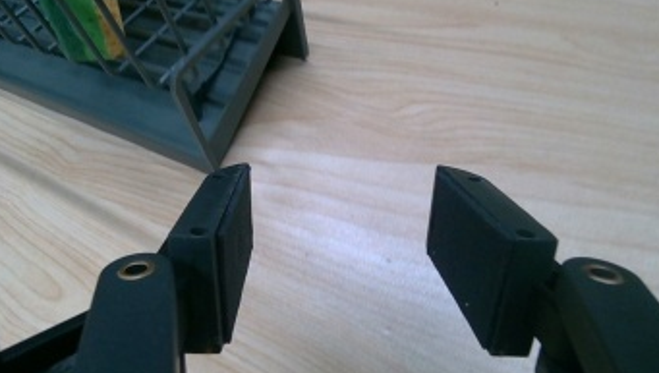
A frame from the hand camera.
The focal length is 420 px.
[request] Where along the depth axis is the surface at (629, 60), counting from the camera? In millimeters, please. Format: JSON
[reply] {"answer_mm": 214}
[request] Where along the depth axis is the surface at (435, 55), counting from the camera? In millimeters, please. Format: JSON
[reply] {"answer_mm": 234}
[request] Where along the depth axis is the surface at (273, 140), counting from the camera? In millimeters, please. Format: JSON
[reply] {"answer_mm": 213}
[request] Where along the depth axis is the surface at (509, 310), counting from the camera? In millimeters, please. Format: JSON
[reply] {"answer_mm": 78}
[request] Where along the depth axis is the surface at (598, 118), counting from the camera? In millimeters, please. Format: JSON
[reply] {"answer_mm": 196}
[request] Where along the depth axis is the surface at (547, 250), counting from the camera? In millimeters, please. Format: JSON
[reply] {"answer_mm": 74}
